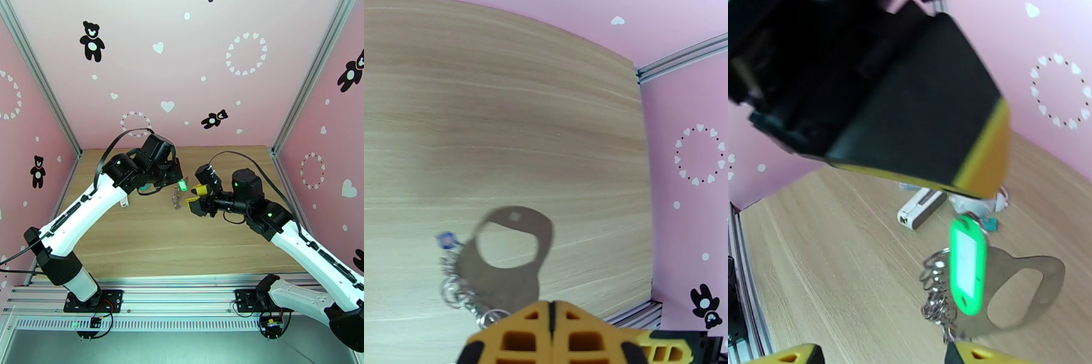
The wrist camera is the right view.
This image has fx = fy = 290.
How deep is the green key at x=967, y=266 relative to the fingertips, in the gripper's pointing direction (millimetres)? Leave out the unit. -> 37
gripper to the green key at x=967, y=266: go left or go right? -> right
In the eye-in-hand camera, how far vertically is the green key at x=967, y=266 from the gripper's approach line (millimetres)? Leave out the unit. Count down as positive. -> -10
